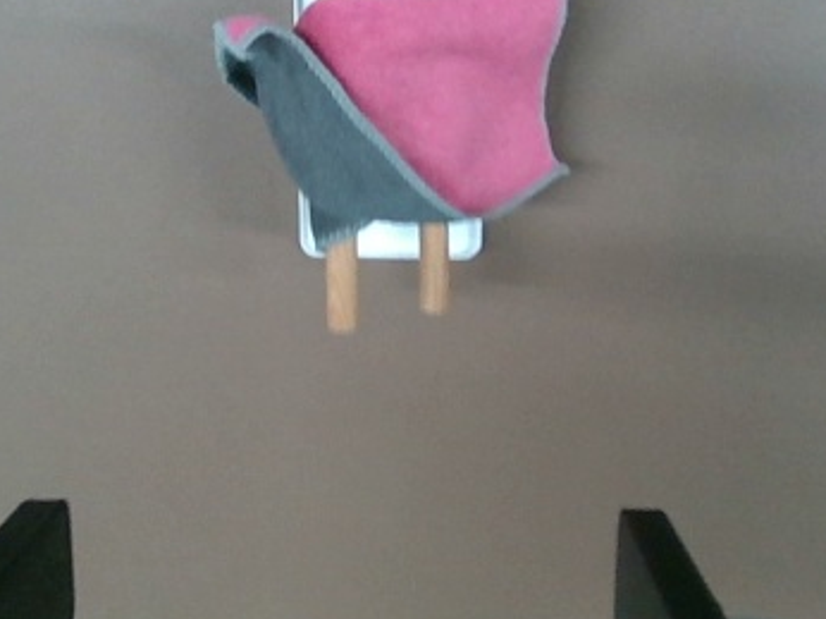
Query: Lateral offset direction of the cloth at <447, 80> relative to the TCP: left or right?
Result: Hmm, right.
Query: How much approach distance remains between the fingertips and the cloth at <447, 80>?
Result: 26.5 cm or so.
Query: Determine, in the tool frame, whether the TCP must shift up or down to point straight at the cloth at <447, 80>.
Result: It's up.
